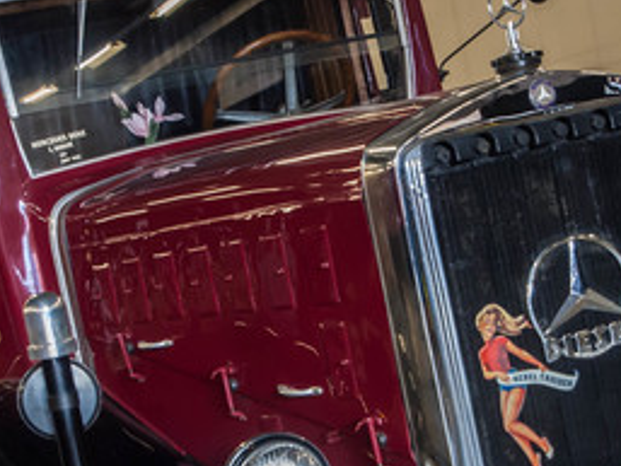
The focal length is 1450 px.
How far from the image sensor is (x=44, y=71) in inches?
167

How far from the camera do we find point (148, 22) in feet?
14.2

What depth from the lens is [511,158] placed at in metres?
3.22

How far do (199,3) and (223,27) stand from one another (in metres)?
0.10

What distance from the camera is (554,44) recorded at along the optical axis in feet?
35.3

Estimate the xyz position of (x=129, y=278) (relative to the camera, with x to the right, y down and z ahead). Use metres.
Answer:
(-0.49, 0.13, 3.95)

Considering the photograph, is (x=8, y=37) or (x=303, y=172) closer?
(x=303, y=172)

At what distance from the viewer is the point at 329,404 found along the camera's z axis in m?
3.49

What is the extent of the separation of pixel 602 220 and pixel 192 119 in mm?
1461

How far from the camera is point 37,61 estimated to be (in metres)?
4.23

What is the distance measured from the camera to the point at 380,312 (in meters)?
3.26

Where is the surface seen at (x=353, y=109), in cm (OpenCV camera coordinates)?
(13, -36, 428)

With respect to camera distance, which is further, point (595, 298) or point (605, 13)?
point (605, 13)

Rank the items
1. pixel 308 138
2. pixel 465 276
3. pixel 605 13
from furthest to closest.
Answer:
1. pixel 605 13
2. pixel 308 138
3. pixel 465 276

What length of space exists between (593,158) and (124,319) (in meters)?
1.43

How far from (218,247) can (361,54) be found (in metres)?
1.13

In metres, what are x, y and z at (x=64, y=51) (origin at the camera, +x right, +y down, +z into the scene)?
(-0.71, -0.52, 4.25)

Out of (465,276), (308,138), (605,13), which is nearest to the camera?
(465,276)

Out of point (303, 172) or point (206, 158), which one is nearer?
point (303, 172)

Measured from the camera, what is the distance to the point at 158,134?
4.27 metres

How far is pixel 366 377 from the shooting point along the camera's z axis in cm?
336

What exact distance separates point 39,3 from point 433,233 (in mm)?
1654

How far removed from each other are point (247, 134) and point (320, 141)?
68 centimetres
